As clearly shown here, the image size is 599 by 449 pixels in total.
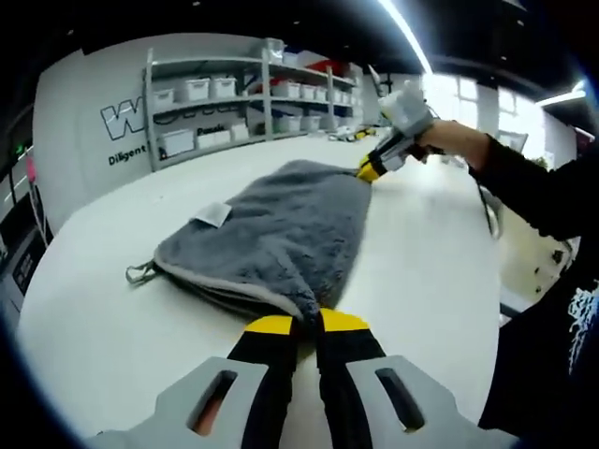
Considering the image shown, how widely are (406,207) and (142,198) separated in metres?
0.628

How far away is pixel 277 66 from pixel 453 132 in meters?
2.999

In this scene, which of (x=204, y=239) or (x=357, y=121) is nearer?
(x=204, y=239)

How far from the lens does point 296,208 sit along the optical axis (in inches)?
8.88

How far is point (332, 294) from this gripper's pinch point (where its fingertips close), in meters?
0.031

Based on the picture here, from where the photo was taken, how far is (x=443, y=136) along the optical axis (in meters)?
0.231

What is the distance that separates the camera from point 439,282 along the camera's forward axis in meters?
0.143

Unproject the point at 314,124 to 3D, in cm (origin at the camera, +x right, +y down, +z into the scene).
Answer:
(21.7, -183.8, 336.5)

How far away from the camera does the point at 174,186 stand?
0.474 meters

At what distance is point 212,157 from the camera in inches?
34.74

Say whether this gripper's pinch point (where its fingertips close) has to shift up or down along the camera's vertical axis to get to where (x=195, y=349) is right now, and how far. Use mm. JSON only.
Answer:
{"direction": "down", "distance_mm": 37}

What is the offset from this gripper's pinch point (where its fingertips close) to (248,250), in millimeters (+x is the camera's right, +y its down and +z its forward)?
(-42, -29, 31)

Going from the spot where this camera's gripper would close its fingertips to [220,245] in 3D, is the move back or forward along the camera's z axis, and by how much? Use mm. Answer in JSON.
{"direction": "forward", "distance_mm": 38}

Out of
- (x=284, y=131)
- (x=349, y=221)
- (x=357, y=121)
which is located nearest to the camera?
(x=349, y=221)

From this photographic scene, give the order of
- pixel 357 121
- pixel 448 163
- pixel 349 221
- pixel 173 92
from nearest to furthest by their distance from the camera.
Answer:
pixel 349 221, pixel 448 163, pixel 173 92, pixel 357 121

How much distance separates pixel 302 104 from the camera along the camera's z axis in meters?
3.388

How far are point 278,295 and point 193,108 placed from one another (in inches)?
109.06

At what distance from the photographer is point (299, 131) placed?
10.152 feet

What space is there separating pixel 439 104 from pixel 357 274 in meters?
6.140

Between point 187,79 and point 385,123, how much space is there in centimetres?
260.5

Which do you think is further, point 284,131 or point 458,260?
point 284,131

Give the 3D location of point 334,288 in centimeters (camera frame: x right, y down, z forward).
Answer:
(2.4, 5.0, 14.6)

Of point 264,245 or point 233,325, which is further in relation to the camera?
point 264,245

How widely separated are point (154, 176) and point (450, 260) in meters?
1.011

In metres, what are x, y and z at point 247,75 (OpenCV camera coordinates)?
(-0.878, -2.345, 2.399)

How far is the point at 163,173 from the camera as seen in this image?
707 millimetres

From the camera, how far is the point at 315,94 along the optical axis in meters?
2.971
